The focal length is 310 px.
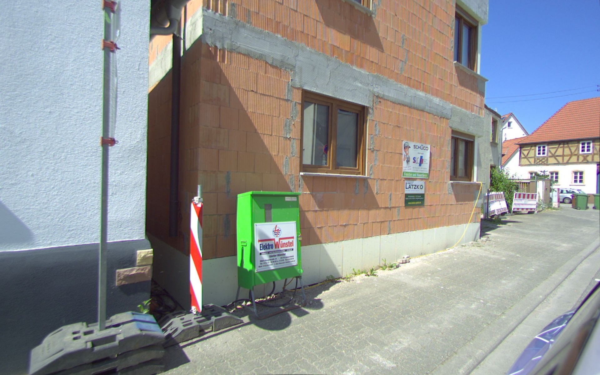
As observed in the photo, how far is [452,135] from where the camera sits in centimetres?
769

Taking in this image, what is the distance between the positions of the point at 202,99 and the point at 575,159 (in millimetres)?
41696

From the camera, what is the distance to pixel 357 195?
529 cm

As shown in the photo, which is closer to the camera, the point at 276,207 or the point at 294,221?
the point at 276,207

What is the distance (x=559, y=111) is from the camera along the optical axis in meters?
35.7

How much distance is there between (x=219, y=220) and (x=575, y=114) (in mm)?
44398

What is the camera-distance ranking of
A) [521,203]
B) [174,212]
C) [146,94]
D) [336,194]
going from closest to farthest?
[146,94] < [174,212] < [336,194] < [521,203]

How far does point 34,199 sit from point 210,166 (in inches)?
65.9

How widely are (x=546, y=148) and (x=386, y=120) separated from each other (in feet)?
146

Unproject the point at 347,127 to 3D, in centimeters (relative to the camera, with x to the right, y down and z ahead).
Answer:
(89, -94, 536)

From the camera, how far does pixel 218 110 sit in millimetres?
3701

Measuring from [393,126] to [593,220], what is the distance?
14.6 meters

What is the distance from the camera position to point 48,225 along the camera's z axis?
236cm

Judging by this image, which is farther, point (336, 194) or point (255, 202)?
point (336, 194)

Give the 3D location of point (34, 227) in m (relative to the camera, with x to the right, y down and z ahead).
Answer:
(-1.94, 0.31, 2.31)

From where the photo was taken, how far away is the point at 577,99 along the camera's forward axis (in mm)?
35088

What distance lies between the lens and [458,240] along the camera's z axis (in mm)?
7604

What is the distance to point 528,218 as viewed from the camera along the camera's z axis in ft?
45.1

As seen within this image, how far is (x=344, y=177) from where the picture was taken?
5082mm

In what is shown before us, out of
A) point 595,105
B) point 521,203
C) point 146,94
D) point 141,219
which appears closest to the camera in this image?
point 141,219

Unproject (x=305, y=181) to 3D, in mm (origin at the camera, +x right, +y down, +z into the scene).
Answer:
(137, -36, 4575)

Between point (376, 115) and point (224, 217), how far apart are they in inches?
129
